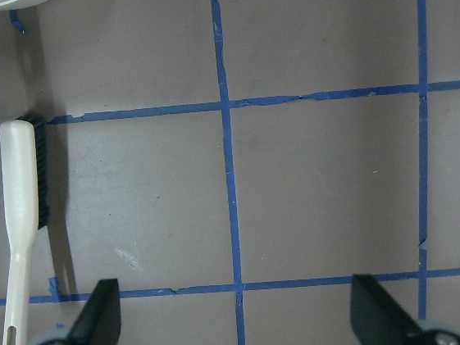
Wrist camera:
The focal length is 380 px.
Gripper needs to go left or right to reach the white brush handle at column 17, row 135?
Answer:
The white brush handle at column 17, row 135? left.
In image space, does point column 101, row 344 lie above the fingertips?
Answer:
No.
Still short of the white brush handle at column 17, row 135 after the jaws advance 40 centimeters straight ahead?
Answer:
no
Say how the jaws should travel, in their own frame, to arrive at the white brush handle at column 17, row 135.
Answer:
It's 21.9 centimeters left, 4.2 centimeters up and 26.8 centimeters forward in the gripper's frame.
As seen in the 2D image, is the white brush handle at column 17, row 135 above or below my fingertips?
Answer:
In the 2D image, the white brush handle at column 17, row 135 is above the fingertips.
